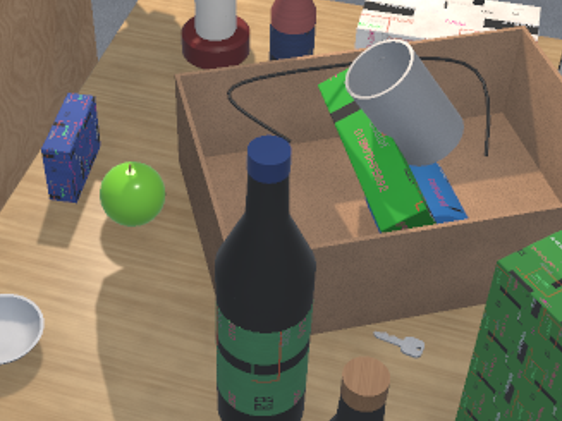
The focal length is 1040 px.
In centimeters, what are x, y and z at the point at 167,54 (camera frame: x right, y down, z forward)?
(-13.9, -19.2, 126.1)

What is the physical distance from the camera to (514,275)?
74.6 cm

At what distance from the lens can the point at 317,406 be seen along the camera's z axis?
915 millimetres

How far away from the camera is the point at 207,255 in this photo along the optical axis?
101.2 centimetres

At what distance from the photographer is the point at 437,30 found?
117.5 cm

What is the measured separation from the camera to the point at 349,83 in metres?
0.961

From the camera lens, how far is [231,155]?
1132 millimetres

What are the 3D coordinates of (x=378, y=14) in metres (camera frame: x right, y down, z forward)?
(0.113, -0.226, 1.193)

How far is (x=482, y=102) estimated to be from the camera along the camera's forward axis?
117.7 centimetres

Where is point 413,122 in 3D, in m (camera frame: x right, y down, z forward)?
(0.120, -0.080, 0.950)

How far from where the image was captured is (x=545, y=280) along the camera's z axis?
29.27 inches

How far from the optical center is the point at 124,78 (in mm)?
1225
